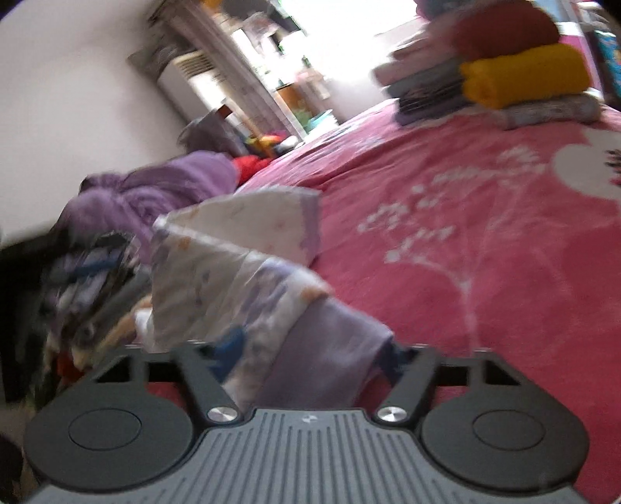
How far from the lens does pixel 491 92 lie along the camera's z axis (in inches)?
10.02

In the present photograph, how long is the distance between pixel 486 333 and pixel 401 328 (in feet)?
0.17

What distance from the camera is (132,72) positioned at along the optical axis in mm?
1626

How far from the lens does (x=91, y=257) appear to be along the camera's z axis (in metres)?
0.47

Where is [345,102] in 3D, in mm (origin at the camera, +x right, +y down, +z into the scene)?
(408, -1856, 2933)

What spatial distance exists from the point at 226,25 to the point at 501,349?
283.0 cm

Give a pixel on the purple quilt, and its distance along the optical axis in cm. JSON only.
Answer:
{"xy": [155, 190], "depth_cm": 82.8}

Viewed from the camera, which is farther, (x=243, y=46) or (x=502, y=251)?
(x=243, y=46)

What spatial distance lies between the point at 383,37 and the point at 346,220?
3.19m

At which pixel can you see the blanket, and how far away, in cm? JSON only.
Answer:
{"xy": [484, 240], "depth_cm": 17.3}

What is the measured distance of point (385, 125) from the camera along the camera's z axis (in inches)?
23.15

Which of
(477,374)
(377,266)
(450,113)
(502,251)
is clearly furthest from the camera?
(450,113)

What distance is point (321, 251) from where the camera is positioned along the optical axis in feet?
1.00

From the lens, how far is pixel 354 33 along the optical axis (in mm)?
2361

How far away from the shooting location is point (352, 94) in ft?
9.35

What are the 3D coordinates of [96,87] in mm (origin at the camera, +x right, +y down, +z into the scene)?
(-1590, -1311, 1390)

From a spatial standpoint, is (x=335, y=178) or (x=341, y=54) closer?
(x=335, y=178)

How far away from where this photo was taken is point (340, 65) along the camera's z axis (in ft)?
8.72

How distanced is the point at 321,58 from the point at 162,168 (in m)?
2.71
